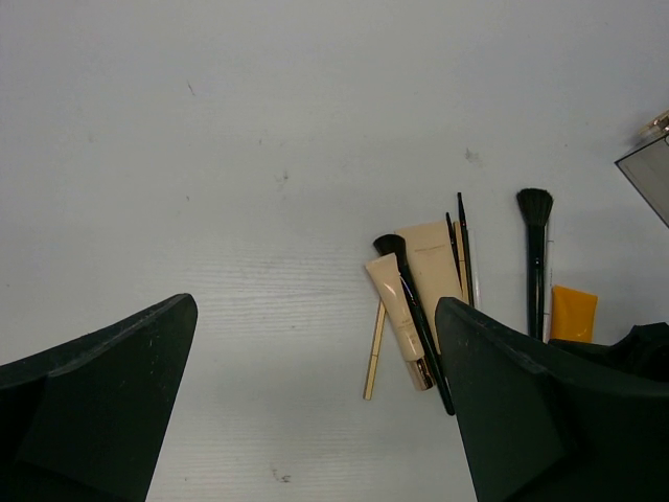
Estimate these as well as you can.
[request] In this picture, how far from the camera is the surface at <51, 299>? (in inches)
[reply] Depth: 14.3 inches.
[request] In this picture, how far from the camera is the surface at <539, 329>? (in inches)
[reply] Depth: 15.4 inches.
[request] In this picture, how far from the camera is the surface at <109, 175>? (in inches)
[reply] Depth: 15.3 inches.
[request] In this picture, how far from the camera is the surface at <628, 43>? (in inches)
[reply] Depth: 18.5 inches.
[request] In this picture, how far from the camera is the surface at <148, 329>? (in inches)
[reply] Depth: 4.4 inches.
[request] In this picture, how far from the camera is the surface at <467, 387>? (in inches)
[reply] Depth: 4.6 inches.
